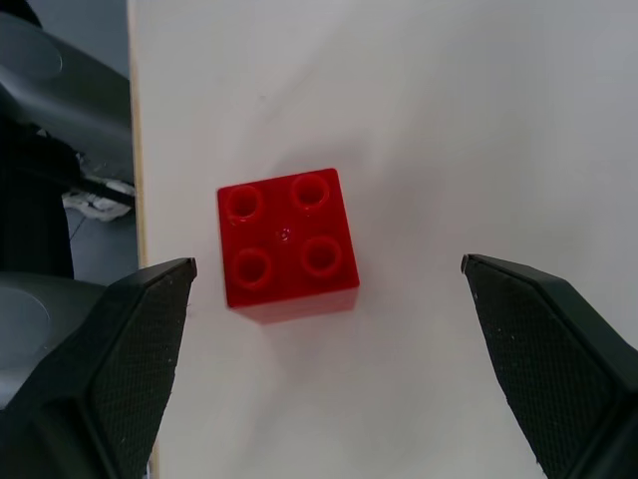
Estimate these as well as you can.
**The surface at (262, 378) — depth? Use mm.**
approx. 118 mm

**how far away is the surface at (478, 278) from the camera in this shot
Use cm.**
approx. 9.4 cm

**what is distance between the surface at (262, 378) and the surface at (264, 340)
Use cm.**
approx. 1.1 cm

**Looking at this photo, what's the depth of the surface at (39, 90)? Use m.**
approx. 0.327 m

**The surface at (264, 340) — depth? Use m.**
approx. 0.122 m

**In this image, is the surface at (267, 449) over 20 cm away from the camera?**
nope

